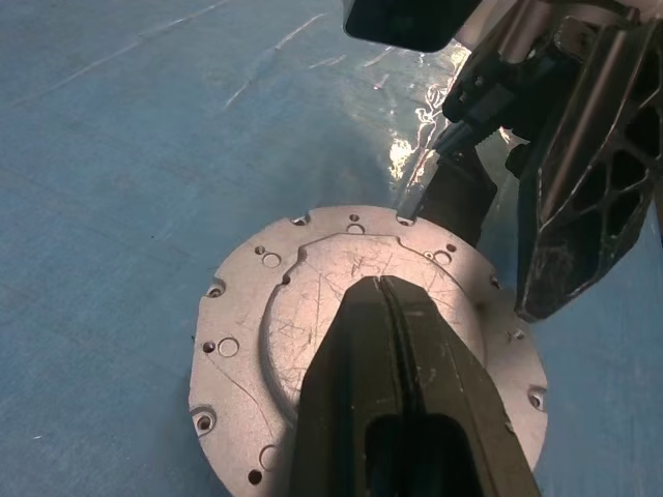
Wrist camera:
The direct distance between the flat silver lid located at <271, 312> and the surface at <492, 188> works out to 0.116 meters.
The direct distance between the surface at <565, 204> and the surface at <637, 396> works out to 0.116 meters.
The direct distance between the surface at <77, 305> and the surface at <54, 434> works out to 0.041 meters.
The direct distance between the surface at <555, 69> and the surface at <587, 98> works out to 0.022 meters.
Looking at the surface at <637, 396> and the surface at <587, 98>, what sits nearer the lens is the surface at <587, 98>.
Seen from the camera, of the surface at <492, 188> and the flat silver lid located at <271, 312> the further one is the surface at <492, 188>.
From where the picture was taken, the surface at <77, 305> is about 0.136 meters away.
